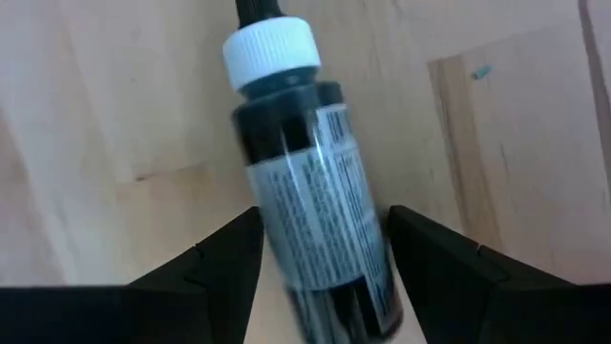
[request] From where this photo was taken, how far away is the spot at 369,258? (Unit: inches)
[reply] 3.5in.
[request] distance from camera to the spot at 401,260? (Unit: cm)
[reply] 9.5cm.
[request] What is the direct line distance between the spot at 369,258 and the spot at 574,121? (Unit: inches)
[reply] 3.0in.
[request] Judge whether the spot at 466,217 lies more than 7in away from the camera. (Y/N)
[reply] N.
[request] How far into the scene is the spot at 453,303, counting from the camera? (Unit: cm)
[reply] 6.9cm.
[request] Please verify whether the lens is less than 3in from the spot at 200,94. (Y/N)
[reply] N.
